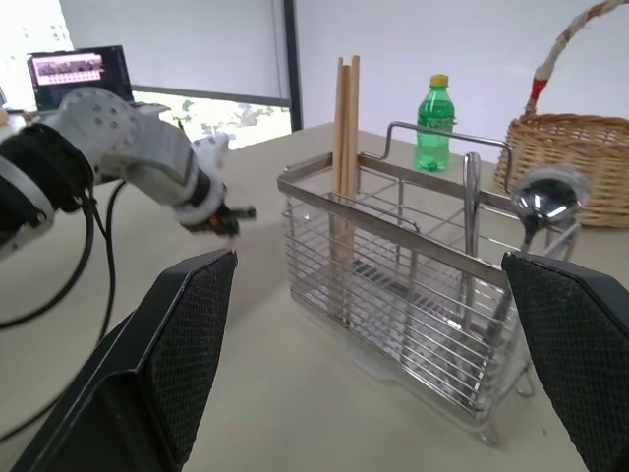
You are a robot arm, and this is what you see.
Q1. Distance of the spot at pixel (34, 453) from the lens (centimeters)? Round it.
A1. 5 centimeters.

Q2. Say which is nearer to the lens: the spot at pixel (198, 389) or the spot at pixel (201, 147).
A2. The spot at pixel (198, 389).

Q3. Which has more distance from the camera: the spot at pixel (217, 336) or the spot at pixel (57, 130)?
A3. The spot at pixel (57, 130).

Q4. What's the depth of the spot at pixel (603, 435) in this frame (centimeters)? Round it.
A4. 7 centimeters.

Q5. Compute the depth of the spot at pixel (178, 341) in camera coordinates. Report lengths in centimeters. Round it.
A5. 7 centimeters.

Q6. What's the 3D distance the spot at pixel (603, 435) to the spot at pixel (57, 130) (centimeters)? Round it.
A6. 33 centimeters.

